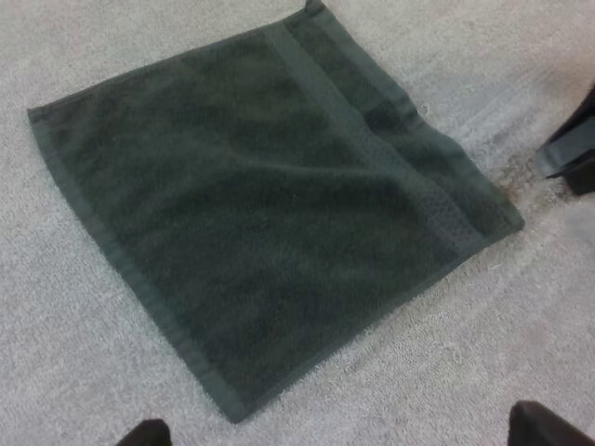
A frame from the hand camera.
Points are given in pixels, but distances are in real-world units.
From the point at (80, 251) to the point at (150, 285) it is 62 mm.
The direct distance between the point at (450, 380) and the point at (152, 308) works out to 209 mm.
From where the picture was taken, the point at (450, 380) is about 391 mm away.
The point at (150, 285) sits 391 mm from the camera.
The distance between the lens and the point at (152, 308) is 384 mm.
